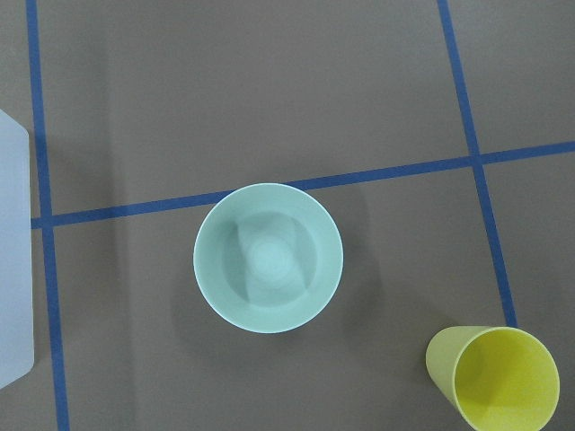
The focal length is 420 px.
how far away is the yellow cup @ (496, 373) from the camera in this shot
Answer in a sentence.
The yellow cup @ (496, 373) appears at a camera distance of 34.4 centimeters.
How wide must the gripper open to fit around the bowl @ (268, 250)? Answer in a sentence.
Side to side, the width of the bowl @ (268, 250) is about 11.8 centimeters.
Report the depth value at the bowl @ (268, 250). Answer in a sentence.
The bowl @ (268, 250) is at a depth of 37.1 centimeters.
